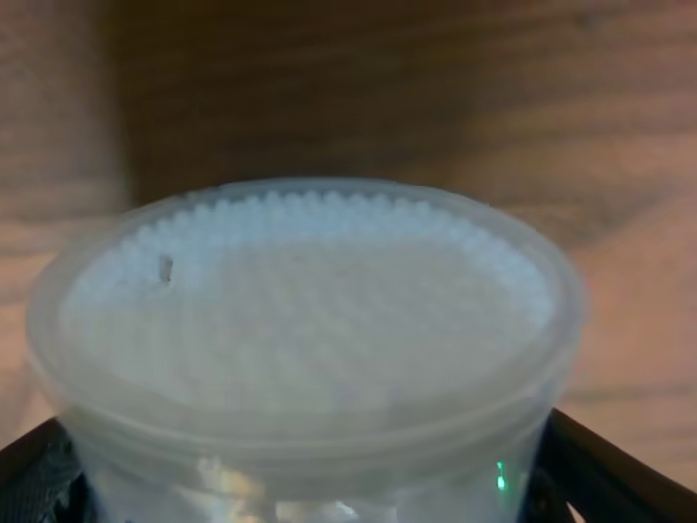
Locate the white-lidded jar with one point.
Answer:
(304,304)

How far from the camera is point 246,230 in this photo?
122 mm

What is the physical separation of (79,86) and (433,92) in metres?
0.078

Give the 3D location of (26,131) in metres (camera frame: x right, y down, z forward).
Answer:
(-0.073, -0.029, 0.099)

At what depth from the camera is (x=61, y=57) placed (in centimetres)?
9.4

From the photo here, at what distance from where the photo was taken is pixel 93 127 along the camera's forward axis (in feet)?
0.329

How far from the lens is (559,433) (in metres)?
0.076

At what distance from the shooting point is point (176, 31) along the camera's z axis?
3.74 inches

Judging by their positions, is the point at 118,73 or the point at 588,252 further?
the point at 588,252

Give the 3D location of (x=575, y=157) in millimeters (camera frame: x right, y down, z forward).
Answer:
(53, -25, 117)

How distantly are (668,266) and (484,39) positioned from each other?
7.9 cm

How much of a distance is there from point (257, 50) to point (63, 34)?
4.1 cm

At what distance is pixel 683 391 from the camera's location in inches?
5.94

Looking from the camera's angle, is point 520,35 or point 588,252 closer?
point 520,35

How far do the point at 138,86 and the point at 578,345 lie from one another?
133 millimetres

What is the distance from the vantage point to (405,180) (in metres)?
0.114

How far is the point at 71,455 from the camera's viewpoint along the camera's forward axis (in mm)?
67

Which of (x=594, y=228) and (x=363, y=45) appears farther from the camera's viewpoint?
(x=594, y=228)
